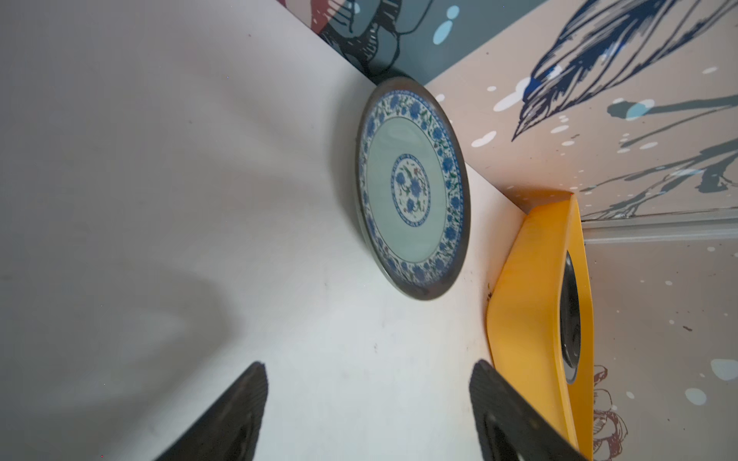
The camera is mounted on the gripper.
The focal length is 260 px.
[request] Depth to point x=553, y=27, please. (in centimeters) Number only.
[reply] 16.9
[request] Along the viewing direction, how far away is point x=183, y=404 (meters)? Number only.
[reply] 0.089
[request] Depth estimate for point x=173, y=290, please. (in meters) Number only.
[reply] 0.090
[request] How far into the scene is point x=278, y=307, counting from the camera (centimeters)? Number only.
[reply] 11.7
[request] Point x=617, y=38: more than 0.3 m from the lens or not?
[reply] No
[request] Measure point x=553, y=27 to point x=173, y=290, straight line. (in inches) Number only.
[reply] 9.8
